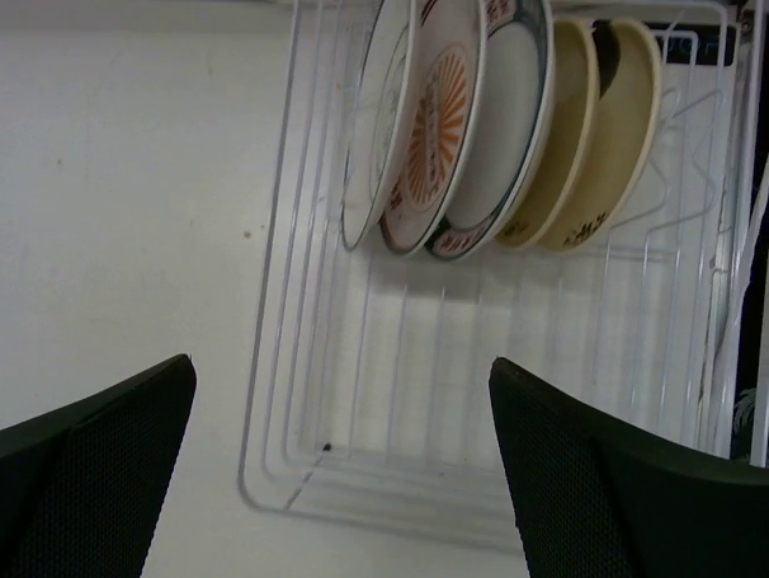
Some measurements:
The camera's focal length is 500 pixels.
Question: As pictured, are the gripper fingers to the left or the right of the rack near (369,432)?
Answer: Left.

Question: in the photo, which way should the gripper shift sideways to get out of the way of the plate near (454,24)?
Answer: Left.

Question: Is the plate near (454,24) located up or down from the rack near (369,432), as seen in the picture?
Answer: Up.

Question: Would the gripper fingertips undershoot the rack near (369,432) given a forward move of 8.1 cm?
Answer: Yes.

